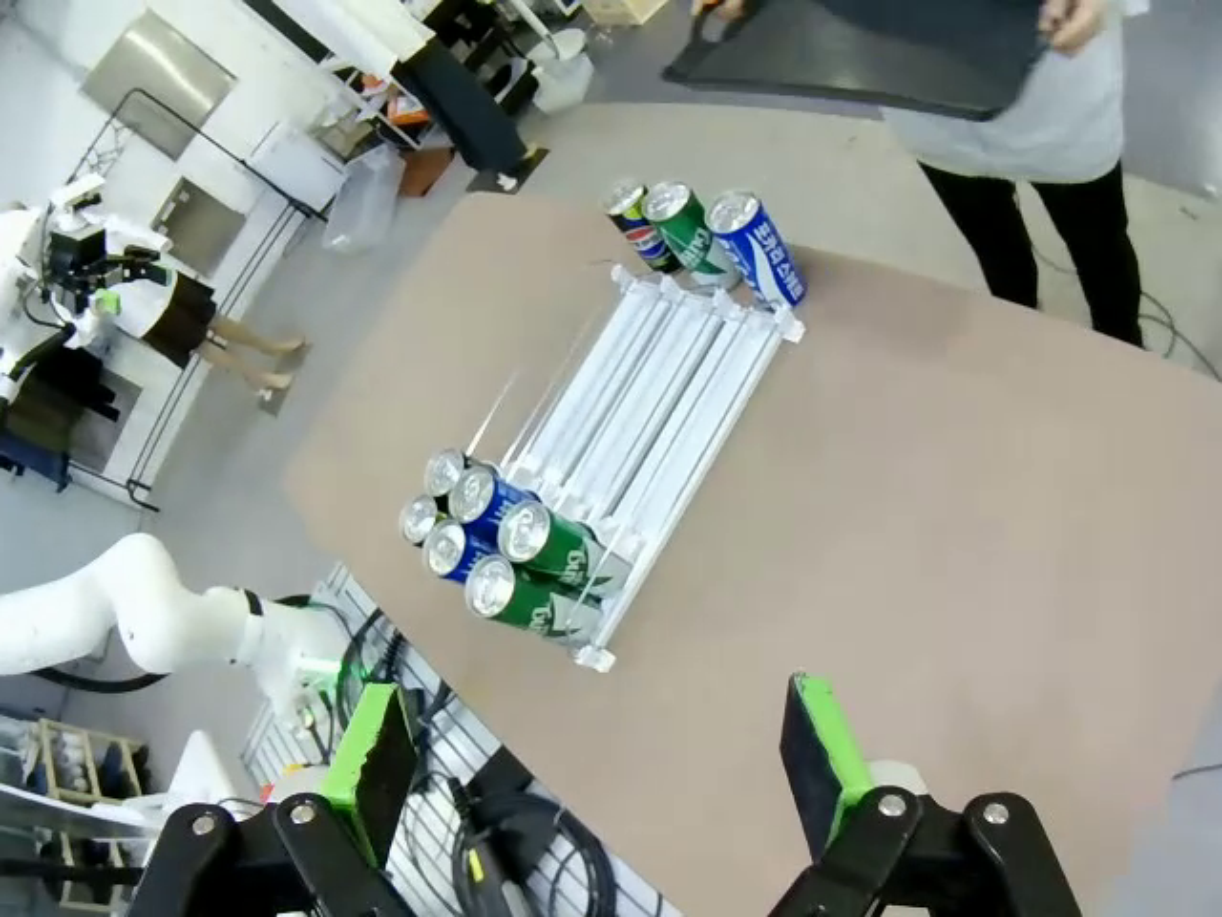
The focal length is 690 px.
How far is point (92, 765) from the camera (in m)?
2.378
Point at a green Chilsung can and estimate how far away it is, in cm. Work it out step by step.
Pixel: (554, 545)
Edges: (549, 577), (578, 523)
Span in pixels = √((578 − 549)² + (577 − 523)²) = 61 px
Actual span ≈ 5.1 cm
Depth = focal length × actual span / span in pixels = 690 × 5.1 / 61 = 57.7 cm
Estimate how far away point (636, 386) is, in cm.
72.6
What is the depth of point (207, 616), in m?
0.850
